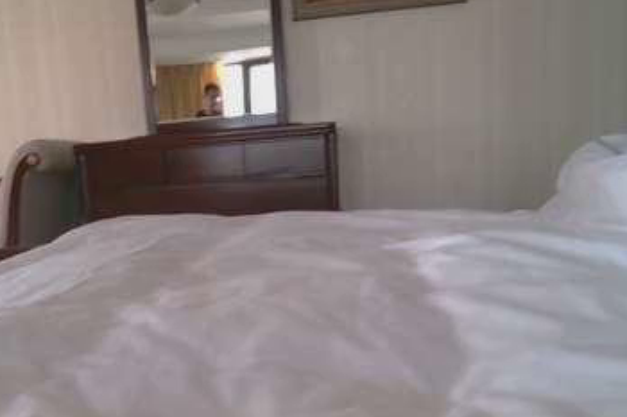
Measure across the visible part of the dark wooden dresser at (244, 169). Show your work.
Real span ~ 114.4 cm
Edges: (81, 180), (336, 164)
Span in the image = sqrt((336 - 81)**2 + (180 - 164)**2) = 256 px
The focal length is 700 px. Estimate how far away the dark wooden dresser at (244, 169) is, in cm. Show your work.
Depth = focal length * real span / span in the image = 700 * 114.4 / 256 = 312.8 cm
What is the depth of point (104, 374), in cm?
49.7
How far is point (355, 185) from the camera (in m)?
3.47
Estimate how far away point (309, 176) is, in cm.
302.2
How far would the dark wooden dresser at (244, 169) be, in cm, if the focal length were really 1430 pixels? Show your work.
Depth = focal length * real span / span in the image = 1430 * 114.4 / 256 = 639.0 cm
